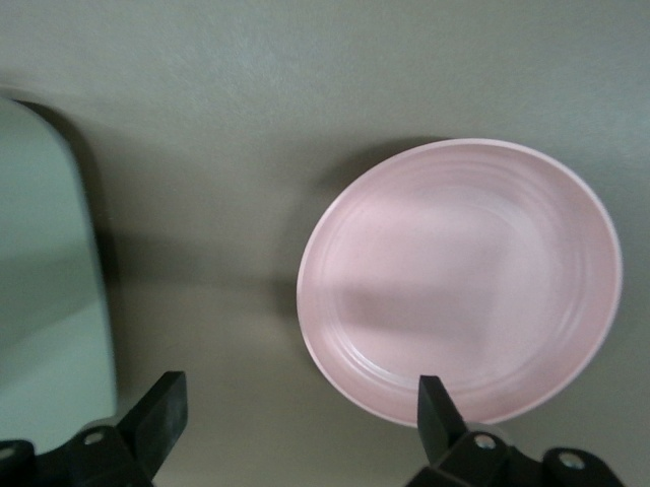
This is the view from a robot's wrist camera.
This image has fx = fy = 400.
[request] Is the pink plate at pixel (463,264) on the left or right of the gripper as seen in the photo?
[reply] Easy: right.
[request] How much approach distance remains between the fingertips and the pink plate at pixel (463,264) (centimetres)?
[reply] 10.4 centimetres ahead.
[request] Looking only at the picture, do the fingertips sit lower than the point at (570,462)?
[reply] No.
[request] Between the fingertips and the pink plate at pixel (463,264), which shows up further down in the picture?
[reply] In the picture, the fingertips appear further down.
